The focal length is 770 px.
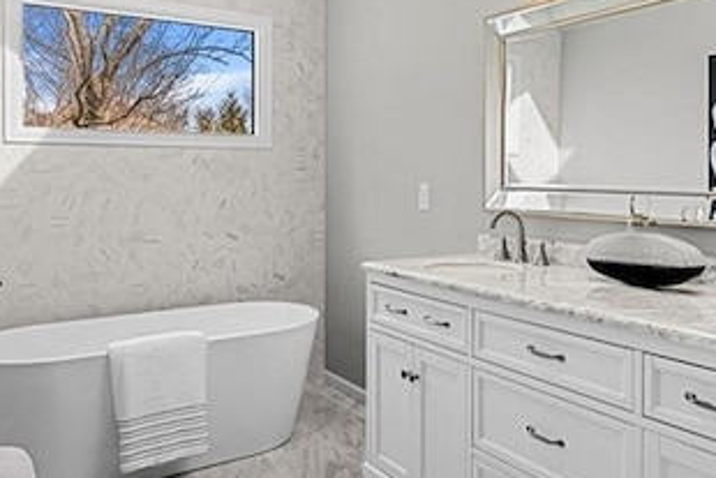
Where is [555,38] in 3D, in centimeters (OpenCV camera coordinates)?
(73, -74, 275)

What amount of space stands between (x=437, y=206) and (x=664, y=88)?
1.31 metres

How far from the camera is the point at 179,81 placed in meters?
3.97

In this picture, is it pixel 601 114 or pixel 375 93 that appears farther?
pixel 375 93

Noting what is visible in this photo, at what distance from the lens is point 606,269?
2.25 metres

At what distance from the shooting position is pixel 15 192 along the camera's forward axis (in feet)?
11.9

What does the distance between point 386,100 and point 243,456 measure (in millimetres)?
1768

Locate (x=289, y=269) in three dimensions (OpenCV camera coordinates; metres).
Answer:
(-0.36, 0.16, 4.33)

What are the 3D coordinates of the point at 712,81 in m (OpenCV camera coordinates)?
(1.06, -0.47, 2.21)

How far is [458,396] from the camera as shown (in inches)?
94.0

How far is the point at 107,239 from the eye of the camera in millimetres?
3839

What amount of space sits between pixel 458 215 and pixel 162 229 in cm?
154

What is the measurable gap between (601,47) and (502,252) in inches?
34.2

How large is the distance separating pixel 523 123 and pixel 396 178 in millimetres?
965

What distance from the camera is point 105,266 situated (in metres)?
3.84

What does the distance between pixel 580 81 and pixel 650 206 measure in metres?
0.54

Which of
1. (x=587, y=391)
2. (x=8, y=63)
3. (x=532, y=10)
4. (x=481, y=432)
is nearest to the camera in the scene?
(x=587, y=391)

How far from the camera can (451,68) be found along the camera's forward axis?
333 cm

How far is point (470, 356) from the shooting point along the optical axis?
233cm

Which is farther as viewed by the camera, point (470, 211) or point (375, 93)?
point (375, 93)

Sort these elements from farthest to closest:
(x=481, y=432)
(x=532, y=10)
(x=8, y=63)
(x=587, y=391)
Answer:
(x=8, y=63) → (x=532, y=10) → (x=481, y=432) → (x=587, y=391)

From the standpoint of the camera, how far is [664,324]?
1696 millimetres
